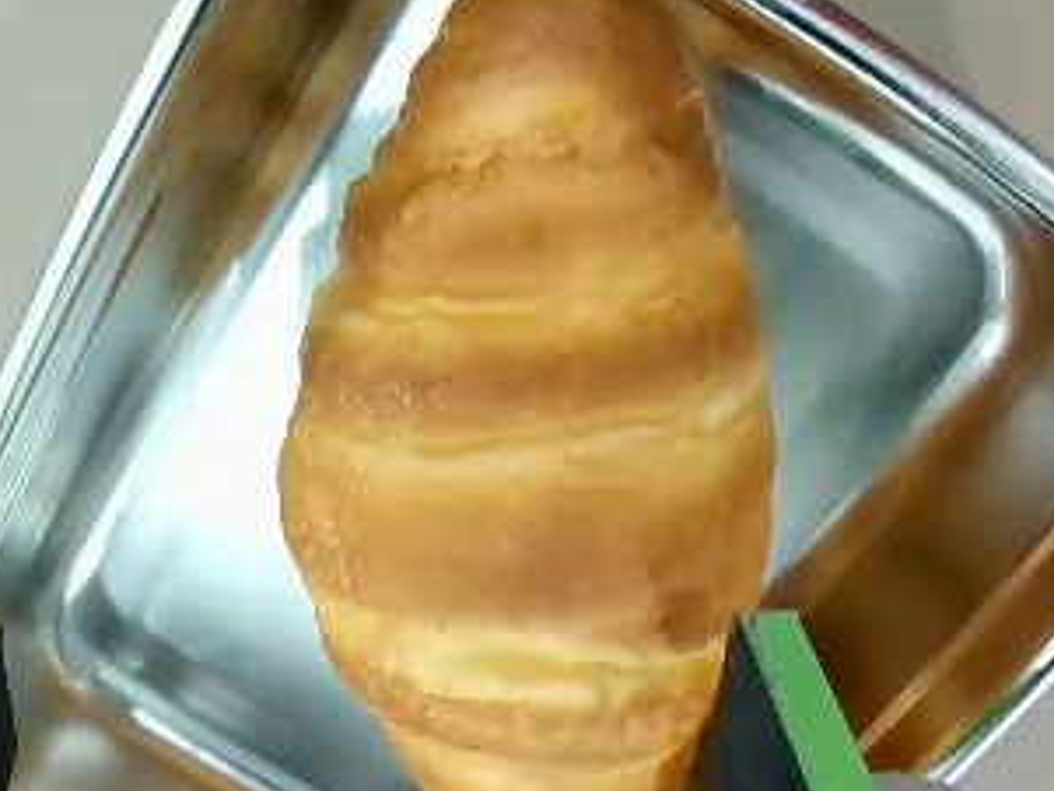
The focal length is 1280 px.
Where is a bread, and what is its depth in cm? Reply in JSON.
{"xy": [527, 453], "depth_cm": 14.9}
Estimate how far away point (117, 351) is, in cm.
18.2
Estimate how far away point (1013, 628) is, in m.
0.14
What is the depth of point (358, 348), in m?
0.16
